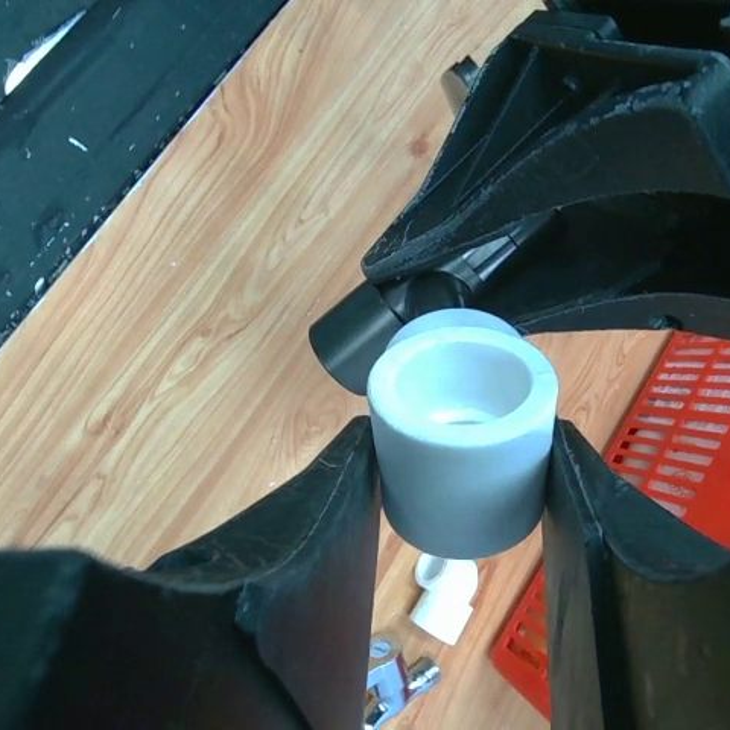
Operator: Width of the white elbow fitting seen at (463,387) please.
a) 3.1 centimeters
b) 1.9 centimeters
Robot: a
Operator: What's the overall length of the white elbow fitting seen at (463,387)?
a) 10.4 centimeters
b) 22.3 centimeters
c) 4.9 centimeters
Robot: c
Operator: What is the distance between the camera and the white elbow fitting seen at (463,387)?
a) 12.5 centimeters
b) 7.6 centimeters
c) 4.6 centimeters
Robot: a
